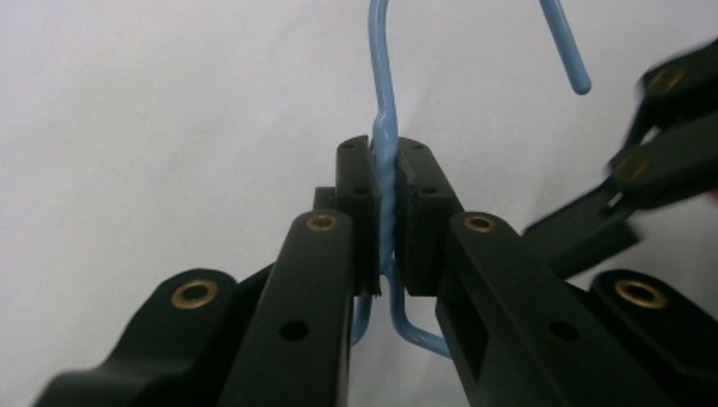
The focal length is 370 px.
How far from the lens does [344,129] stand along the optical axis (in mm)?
166

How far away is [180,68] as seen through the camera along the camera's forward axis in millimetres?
163

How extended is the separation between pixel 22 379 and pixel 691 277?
0.268 metres

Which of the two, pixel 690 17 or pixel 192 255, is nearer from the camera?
pixel 192 255

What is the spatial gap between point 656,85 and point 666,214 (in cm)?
12.0

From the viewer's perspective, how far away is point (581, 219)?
9.4cm

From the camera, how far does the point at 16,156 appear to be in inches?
5.41

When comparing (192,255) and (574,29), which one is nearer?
(192,255)

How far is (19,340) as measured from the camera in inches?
4.64

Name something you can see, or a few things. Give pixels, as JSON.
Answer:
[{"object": "hanger", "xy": [381, 83]}]

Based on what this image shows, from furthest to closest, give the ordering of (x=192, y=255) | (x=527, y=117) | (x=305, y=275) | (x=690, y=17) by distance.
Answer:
(x=690, y=17), (x=527, y=117), (x=192, y=255), (x=305, y=275)

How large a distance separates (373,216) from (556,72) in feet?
0.586

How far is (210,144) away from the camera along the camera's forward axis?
153 millimetres

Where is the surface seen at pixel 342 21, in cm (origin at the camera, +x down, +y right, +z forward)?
(-9.4, -0.8, 18.9)

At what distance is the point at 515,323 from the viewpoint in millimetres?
50

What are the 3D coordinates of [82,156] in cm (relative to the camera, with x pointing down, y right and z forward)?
(-1.8, -10.8, 14.2)

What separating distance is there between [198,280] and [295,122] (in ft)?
0.365

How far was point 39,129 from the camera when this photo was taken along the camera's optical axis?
0.142 meters
